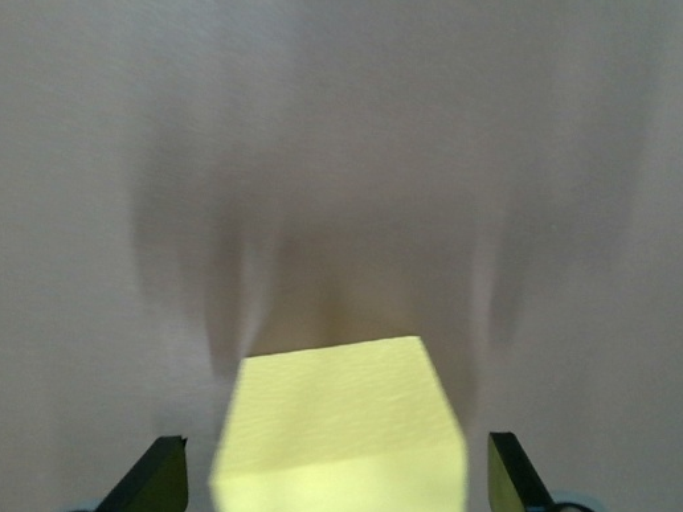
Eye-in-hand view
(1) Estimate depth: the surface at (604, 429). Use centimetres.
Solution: approximately 19.0 centimetres
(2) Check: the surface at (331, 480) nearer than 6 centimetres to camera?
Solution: no
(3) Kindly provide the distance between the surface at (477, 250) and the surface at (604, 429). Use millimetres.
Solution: approximately 91 millimetres
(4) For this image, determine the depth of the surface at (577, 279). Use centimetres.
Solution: approximately 17.3 centimetres
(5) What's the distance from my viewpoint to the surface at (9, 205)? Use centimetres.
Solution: approximately 16.0 centimetres
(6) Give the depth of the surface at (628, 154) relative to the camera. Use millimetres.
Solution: approximately 161 millimetres
